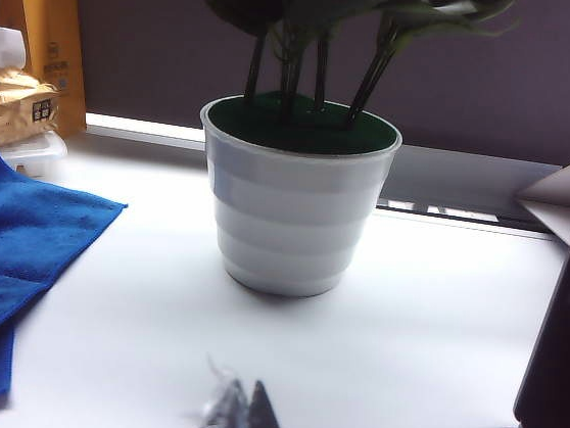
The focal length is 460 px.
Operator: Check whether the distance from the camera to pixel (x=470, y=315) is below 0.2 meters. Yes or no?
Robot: No
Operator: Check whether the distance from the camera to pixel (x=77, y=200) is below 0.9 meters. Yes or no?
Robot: Yes
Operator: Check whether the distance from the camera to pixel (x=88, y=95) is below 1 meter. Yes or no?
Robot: Yes
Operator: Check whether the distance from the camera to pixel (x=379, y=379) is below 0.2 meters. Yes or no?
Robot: No
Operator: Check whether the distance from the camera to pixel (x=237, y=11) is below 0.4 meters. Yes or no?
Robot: Yes
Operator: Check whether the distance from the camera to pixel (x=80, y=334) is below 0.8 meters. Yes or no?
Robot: Yes
